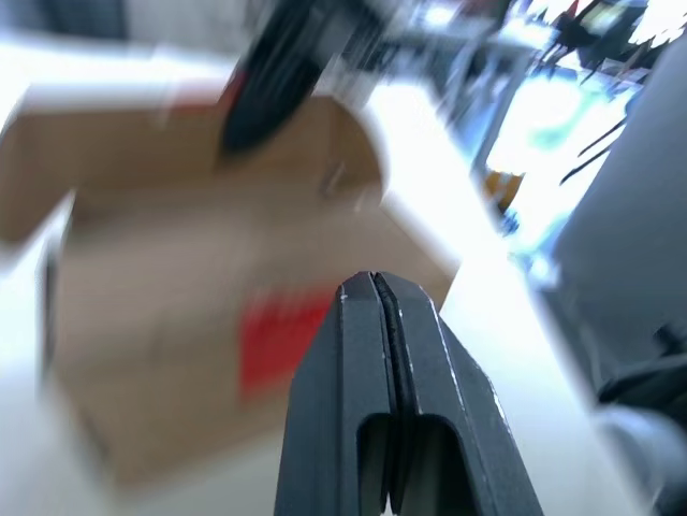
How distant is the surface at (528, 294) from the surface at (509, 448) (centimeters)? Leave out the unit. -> 30.6
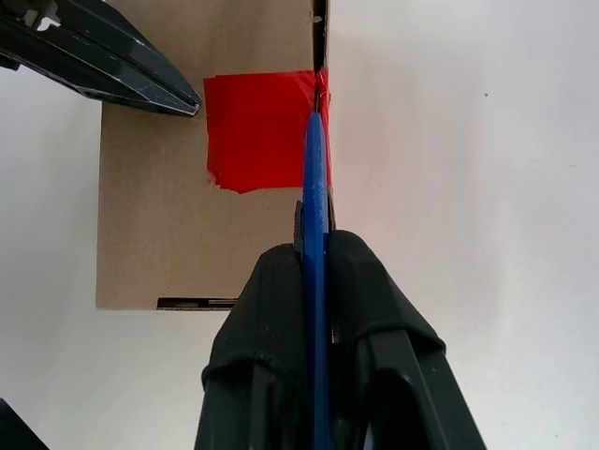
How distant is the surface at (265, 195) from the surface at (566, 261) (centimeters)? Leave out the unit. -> 17.0
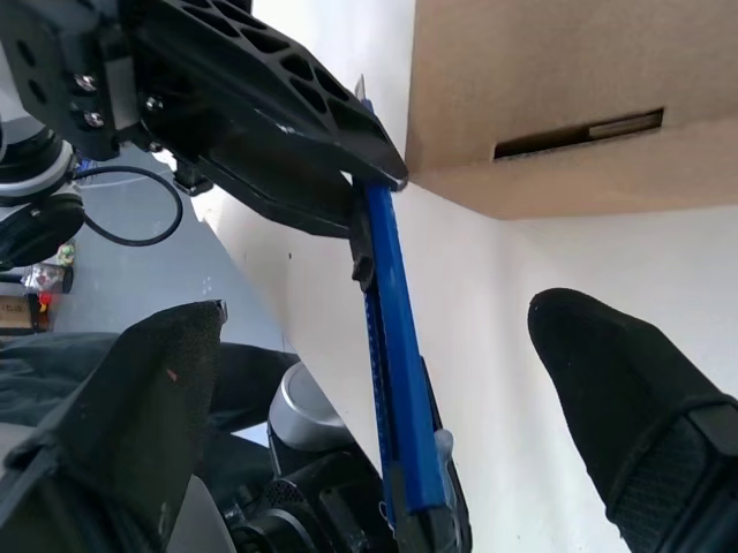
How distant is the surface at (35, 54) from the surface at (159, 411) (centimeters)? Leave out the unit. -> 9.2
